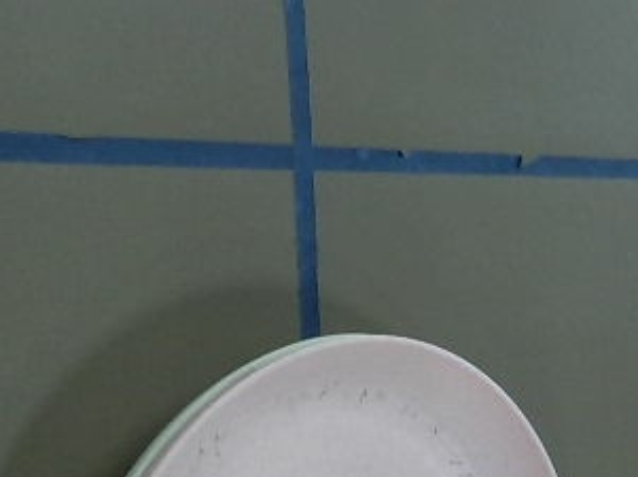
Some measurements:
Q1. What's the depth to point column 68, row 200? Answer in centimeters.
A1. Maybe 32.9 cm.

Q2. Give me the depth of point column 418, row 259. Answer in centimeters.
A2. Close to 42.6 cm.

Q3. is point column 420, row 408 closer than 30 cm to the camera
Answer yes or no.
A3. No

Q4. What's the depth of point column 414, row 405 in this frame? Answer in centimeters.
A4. Approximately 38.6 cm.

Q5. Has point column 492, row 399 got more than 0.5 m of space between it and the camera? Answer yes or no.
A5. No

